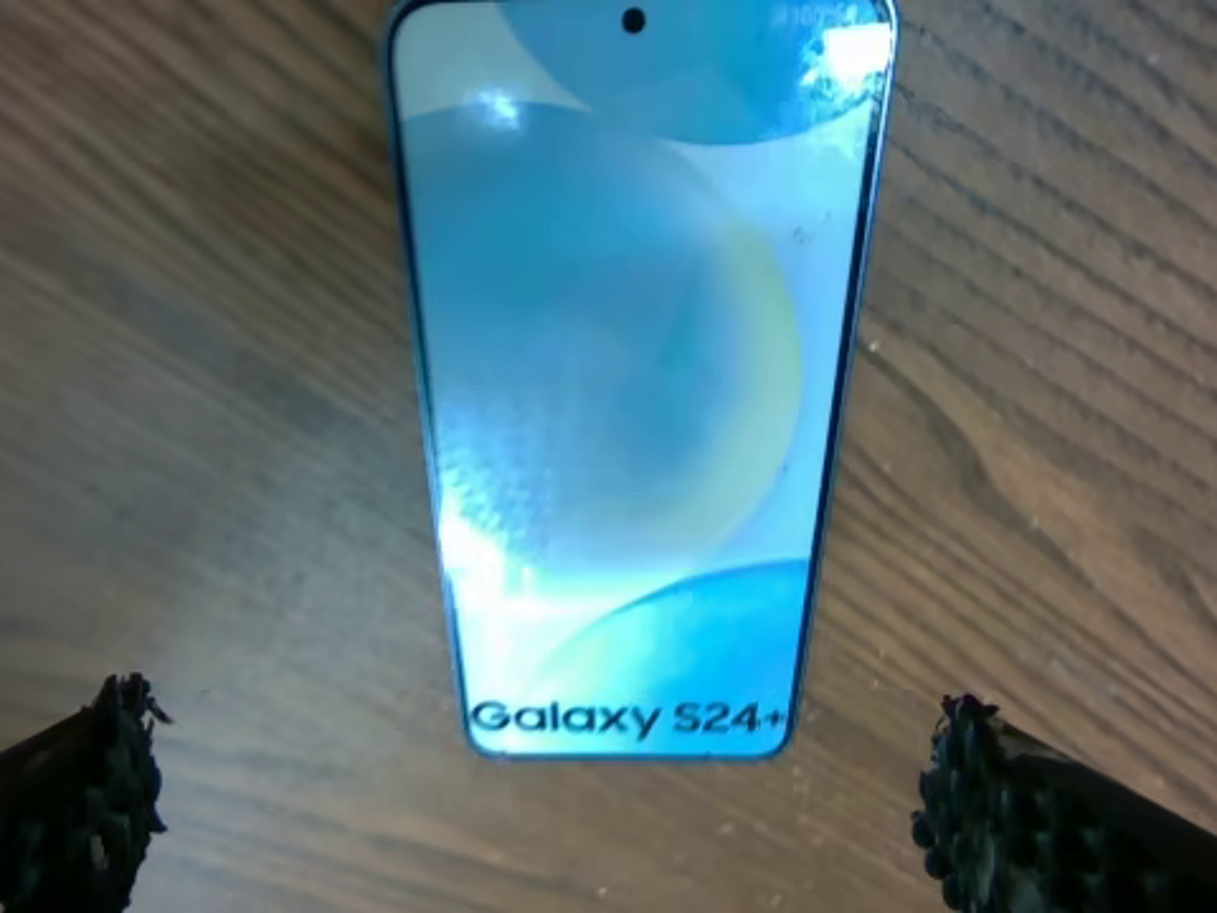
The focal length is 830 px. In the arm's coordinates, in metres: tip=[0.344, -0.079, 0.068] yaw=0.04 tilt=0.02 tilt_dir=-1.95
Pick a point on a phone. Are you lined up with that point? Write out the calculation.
Phone: at (637, 140)
Going straight down, the gripper lands at: (551, 473)
Gap right in the image ~ 0.012 m
Gap up in the image ~ 0.060 m
Image right, in the arm's axes = (cos(yaw), sin(yaw)) = (cos(0.04), sin(0.04)) = (0.999, 0.040)
Image up, in the arm's axes = (-sin(yaw), cos(yaw)) = (-0.040, 0.999)
Move = gap right * image right + gap up * image up = 0.012 * (0.999, 0.040) + 0.060 * (-0.040, 0.999) = (0.010, 0.060) m
Goal = tip + move = (0.344, -0.079) + (0.010, 0.060) = (0.354, -0.019) m
Distance to move = sqrt(0.010**2 + 0.060**2) = 0.061 m
Lined up (within 0.02 m)? 0.061 >= 0.02, so no
